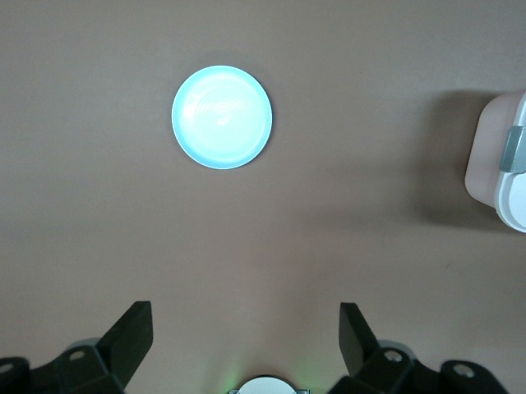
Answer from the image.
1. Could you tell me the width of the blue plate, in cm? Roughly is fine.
About 19 cm across.
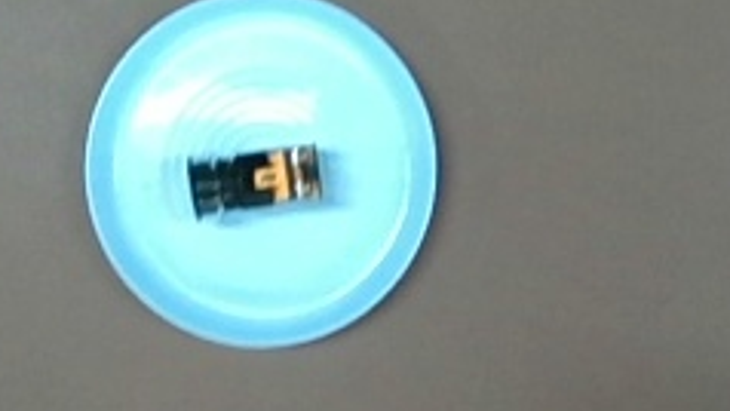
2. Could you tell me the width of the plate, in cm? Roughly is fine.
About 19 cm across.
